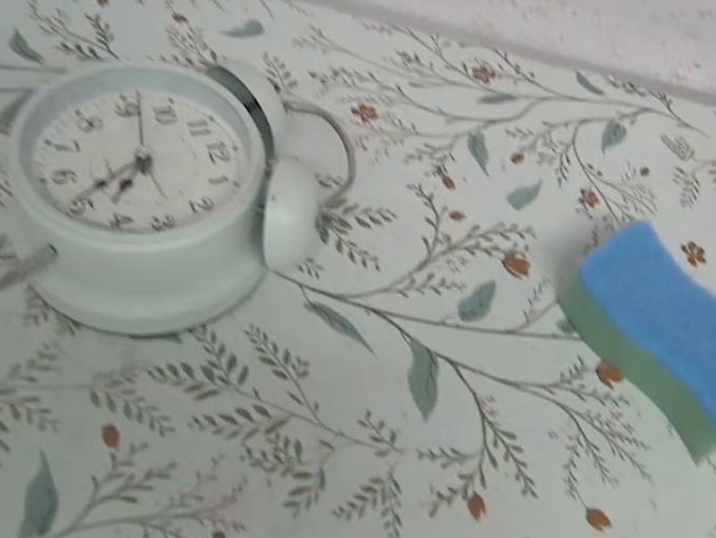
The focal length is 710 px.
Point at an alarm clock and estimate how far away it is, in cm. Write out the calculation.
Location: (166, 201)
Edge pixels: (174, 67), (174, 331)
Span in pixels = 331 - 67 = 264 px
True span: about 11.6 cm
Distance from the camera = focal length * true span / span in pixels = 710 * 11.6 / 264 = 31.2 cm
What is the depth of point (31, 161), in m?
0.299
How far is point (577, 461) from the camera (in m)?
0.337
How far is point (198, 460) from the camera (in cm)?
29.4
